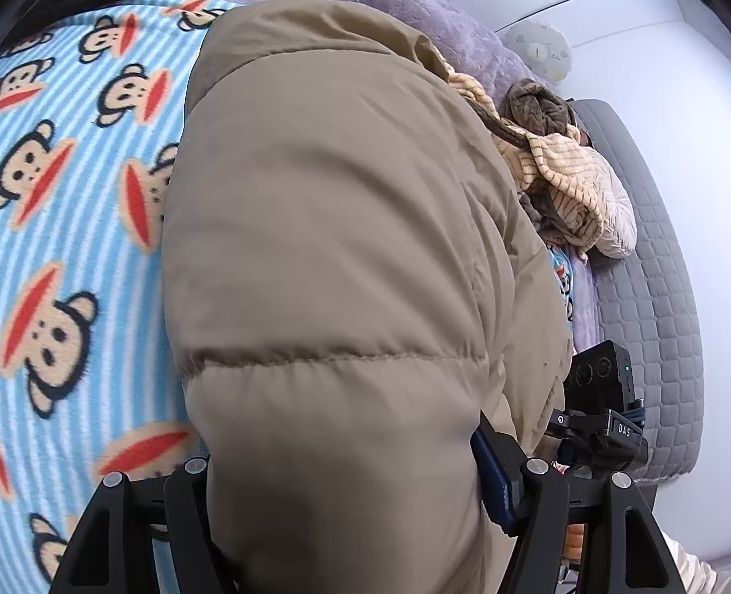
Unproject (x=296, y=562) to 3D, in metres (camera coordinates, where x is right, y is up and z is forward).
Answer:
(-0.018, -0.067, 0.055)

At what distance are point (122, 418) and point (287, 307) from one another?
6.00 inches

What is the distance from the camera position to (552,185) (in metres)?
0.556

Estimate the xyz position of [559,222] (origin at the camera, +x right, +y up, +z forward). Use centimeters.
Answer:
(44.6, 18.2, 59.9)

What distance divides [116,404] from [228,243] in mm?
143

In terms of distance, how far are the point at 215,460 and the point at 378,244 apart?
6.9 cm

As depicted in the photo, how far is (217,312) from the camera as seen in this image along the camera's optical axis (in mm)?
70

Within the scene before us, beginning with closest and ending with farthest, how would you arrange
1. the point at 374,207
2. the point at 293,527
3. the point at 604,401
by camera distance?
the point at 293,527, the point at 374,207, the point at 604,401

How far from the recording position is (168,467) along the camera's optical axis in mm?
135

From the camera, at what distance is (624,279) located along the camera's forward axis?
74.0 centimetres

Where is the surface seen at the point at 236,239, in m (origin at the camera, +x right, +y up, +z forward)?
(-0.033, 0.015, 0.073)

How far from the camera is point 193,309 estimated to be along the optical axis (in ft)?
0.239

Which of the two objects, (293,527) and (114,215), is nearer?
(293,527)

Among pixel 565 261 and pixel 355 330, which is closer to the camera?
pixel 355 330

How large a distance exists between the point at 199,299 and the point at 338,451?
0.170ft

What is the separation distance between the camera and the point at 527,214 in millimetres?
574

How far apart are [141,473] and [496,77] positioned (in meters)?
0.932

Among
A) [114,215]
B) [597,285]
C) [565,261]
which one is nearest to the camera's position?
[114,215]

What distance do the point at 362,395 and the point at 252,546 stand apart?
0.052 meters

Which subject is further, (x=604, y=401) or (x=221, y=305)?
(x=604, y=401)

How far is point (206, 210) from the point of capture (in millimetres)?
78

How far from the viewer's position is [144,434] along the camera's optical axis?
0.437ft

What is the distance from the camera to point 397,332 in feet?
0.243
